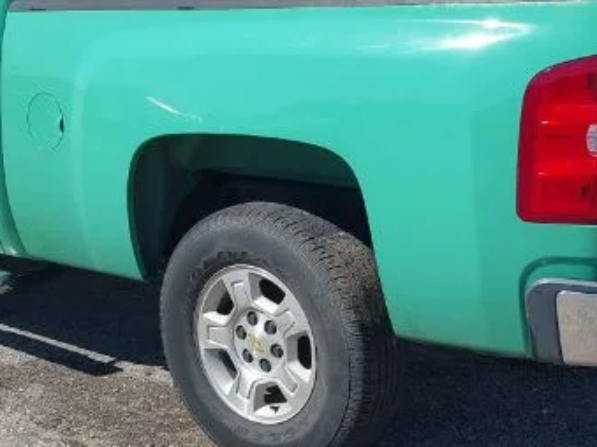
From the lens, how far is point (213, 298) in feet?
13.1

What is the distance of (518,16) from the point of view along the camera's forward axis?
3107mm

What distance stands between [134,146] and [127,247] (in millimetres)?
377

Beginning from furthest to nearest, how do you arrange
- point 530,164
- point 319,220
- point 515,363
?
1. point 515,363
2. point 319,220
3. point 530,164

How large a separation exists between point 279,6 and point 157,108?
54 centimetres

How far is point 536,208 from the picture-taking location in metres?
3.15

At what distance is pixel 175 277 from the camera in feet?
13.1

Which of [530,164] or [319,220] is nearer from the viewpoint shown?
[530,164]

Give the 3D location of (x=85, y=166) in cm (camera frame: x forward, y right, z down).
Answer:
(410, -72, -19)

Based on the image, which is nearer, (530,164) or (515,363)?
(530,164)

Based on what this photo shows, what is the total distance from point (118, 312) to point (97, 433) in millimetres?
1462

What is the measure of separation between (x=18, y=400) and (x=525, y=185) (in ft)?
7.62

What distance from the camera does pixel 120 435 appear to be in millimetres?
4284

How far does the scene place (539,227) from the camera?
317 centimetres

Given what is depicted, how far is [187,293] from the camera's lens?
399 centimetres

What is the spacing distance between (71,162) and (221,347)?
0.81m

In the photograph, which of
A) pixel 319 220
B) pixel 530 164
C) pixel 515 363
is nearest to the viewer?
pixel 530 164

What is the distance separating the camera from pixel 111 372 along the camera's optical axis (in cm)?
493

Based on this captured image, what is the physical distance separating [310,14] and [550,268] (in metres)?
0.98

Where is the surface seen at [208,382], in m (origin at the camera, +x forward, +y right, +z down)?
(4.03, -0.30, 0.52)

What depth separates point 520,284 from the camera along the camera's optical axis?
3249mm

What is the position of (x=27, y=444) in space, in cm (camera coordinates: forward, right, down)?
(420, -93, 76)
